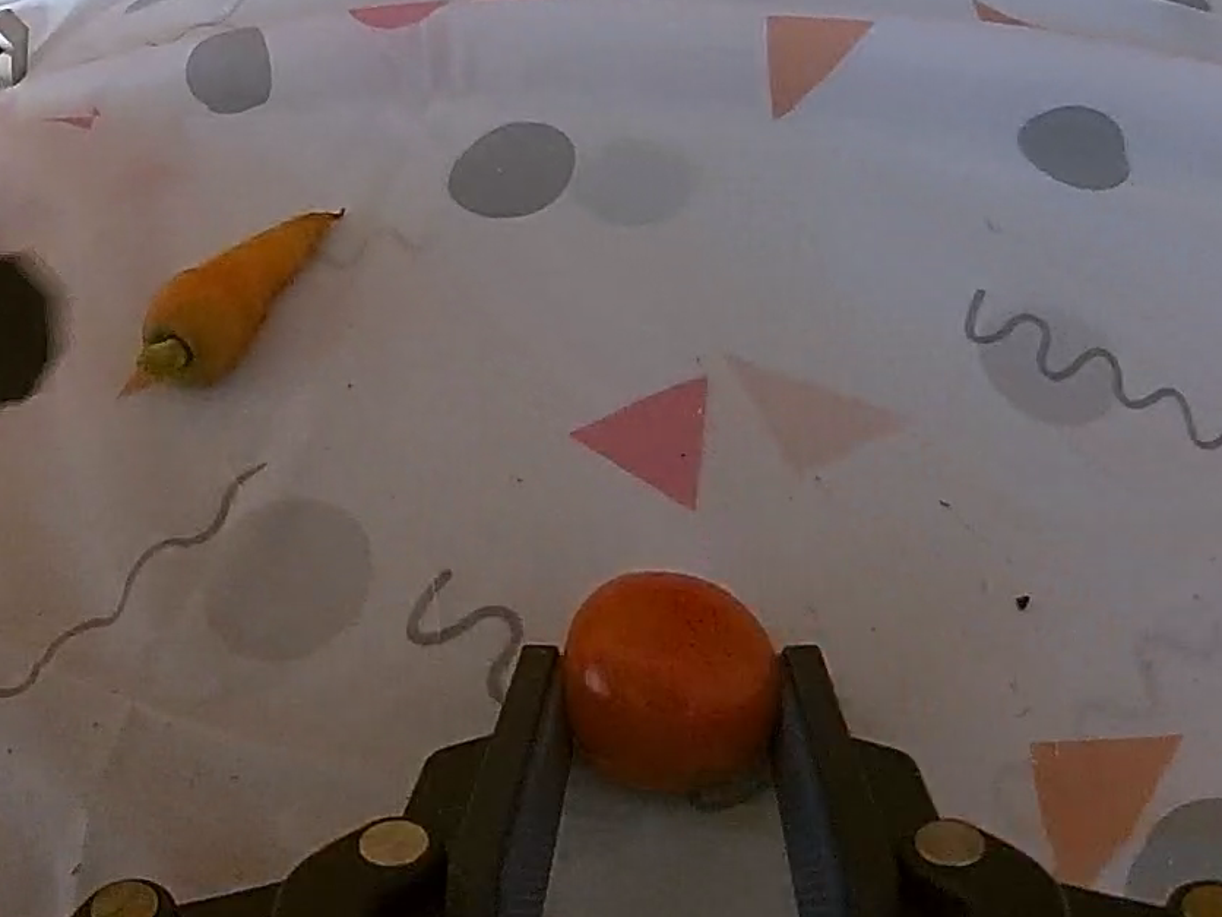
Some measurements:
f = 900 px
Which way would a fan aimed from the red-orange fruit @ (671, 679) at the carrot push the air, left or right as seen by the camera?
left
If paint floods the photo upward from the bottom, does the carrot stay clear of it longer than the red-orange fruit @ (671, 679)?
yes
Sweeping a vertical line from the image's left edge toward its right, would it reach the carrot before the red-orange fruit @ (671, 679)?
yes
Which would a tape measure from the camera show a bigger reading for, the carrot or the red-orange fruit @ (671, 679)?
the carrot
